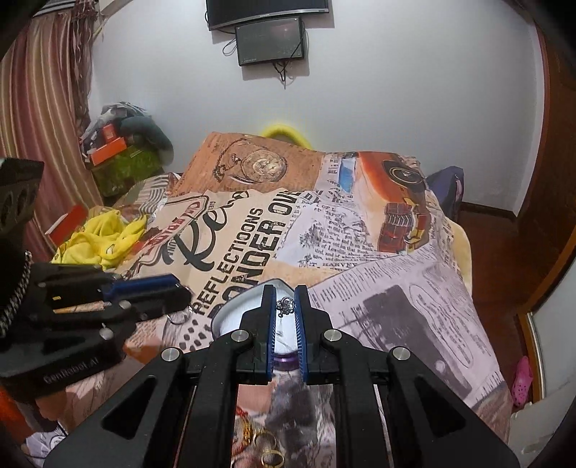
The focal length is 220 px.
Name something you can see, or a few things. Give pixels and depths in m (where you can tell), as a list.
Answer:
- tin (230, 317): 0.217 m
- small silver jewel (285, 306)

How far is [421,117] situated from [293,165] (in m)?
1.084

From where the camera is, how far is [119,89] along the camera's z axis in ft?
3.962

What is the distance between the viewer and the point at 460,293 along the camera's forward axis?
235 mm

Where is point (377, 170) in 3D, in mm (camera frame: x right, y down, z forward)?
(296, -207, 611)

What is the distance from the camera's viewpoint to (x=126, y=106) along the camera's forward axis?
1164 millimetres

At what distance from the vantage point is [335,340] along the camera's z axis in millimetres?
76

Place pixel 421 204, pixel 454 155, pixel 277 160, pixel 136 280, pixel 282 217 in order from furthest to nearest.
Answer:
pixel 454 155, pixel 277 160, pixel 421 204, pixel 282 217, pixel 136 280

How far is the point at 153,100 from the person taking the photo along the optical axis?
127.8 cm

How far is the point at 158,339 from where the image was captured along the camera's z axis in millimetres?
203

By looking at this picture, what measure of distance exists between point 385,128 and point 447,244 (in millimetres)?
1102

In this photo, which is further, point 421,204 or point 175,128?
point 175,128

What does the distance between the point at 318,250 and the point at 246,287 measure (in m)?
0.119

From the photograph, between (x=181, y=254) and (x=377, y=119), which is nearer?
(x=181, y=254)

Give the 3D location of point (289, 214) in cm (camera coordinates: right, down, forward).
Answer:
(1.5, -4.0, 38.1)

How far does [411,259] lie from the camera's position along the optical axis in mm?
301

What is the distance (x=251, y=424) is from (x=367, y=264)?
242 mm

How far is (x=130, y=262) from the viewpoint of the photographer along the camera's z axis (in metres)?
0.361
